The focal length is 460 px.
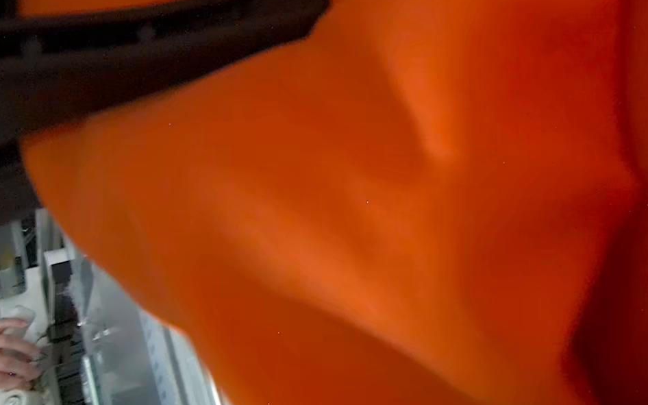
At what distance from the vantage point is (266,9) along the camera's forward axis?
8.3cm

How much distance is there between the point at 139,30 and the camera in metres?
0.08

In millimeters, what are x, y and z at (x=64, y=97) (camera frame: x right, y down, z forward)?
(-41, -16, 84)

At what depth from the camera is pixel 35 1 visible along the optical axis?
0.09m

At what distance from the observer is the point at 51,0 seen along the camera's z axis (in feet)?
0.28

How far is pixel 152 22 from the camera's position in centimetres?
8.1

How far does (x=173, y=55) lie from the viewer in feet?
0.27

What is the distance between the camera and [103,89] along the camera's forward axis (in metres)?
0.09

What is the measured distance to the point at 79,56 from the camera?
0.08 metres

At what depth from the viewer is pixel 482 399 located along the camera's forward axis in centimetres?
6.4

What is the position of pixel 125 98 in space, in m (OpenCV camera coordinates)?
(-0.034, -0.018, 0.089)
